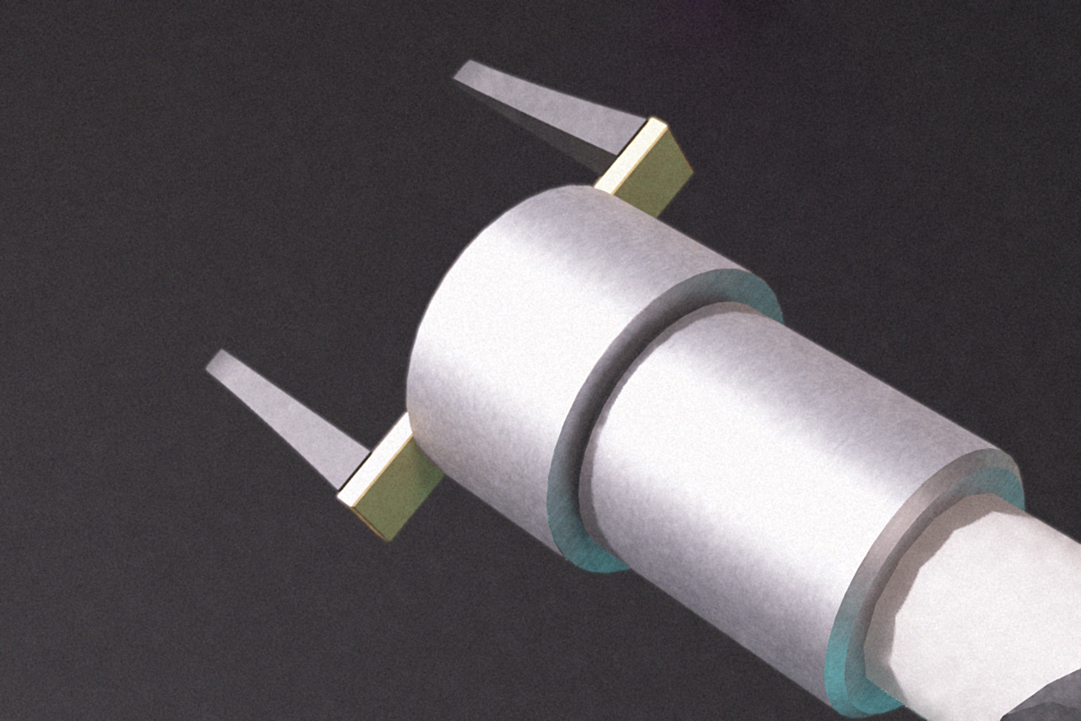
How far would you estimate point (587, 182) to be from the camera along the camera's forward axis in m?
2.250

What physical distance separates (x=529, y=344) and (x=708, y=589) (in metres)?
0.070

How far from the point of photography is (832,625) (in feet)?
1.492

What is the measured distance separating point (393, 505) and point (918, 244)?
1688 millimetres

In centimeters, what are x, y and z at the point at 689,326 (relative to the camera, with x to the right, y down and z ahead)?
(3.4, -0.8, 49.7)

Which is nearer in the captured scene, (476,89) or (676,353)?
(676,353)

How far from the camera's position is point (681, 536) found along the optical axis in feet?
1.576

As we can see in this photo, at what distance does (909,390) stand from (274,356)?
22.59 inches

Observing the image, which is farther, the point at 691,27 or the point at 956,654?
the point at 691,27

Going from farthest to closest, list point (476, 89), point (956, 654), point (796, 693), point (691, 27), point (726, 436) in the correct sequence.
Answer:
point (691, 27)
point (796, 693)
point (476, 89)
point (726, 436)
point (956, 654)

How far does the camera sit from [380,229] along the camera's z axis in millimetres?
2167

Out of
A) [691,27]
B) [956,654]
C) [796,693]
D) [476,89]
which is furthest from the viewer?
[691,27]

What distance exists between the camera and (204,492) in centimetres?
183.3

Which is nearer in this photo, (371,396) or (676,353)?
(676,353)

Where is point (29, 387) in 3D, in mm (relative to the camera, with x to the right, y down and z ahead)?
(-452, 24, 1943)

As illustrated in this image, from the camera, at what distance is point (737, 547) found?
18.48 inches

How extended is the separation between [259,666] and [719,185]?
2.683 ft

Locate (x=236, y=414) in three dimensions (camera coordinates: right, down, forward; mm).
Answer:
(-266, 48, 1919)

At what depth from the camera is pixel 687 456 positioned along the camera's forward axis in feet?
1.571

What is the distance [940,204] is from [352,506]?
1773 millimetres

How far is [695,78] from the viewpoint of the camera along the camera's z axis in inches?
95.81

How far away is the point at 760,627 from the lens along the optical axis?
1.549ft

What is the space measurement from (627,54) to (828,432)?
2039mm
